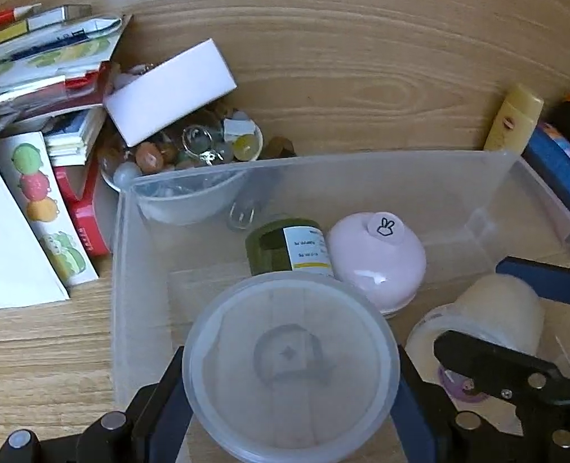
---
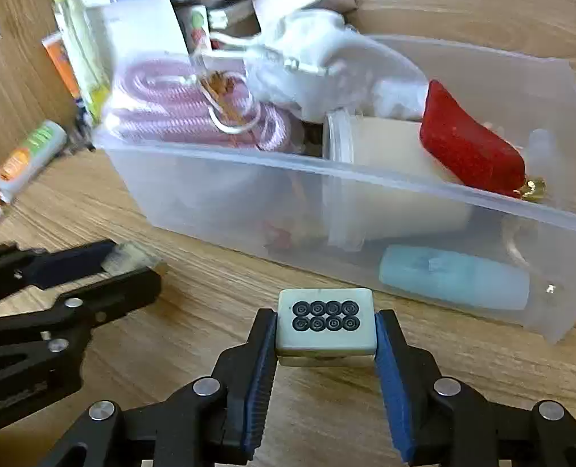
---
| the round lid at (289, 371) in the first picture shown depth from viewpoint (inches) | 3.6 |
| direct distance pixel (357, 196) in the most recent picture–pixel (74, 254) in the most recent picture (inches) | 5.9 |
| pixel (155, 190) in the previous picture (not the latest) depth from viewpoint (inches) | 6.7 |
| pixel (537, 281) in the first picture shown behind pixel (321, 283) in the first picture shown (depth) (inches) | 1.5 |
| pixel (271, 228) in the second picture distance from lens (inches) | 6.5 |
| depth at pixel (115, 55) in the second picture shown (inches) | 13.4 |
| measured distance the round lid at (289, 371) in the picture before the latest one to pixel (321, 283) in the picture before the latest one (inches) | 1.2 |
